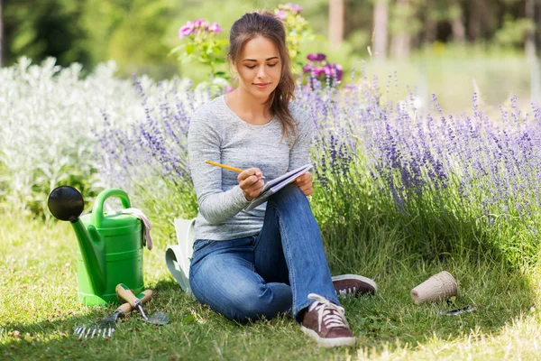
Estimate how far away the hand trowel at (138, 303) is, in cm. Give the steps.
Endpoints: (120, 283), (165, 324)
Physical size ≈ 24.8 cm
Size in the image = sqrt((165 - 120)^2 + (324 - 283)^2) = 61 px
Focal length ≈ 1340 px
Distance from the camera = focal length * physical size / size in the image = 1340 * 24.8 / 61 = 544.8 cm
